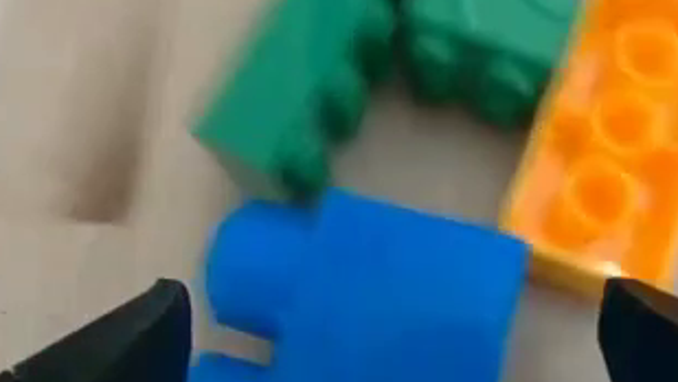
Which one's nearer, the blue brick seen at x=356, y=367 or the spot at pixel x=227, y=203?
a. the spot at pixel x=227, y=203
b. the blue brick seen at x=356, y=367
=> b
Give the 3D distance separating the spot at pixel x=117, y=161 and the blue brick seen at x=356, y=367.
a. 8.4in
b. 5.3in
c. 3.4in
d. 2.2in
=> c
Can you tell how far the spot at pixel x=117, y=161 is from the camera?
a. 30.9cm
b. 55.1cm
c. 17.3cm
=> c
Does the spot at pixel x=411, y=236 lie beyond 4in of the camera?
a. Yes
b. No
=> a
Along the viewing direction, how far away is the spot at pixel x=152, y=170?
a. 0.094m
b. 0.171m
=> b
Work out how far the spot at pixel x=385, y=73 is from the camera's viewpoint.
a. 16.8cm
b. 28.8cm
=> a
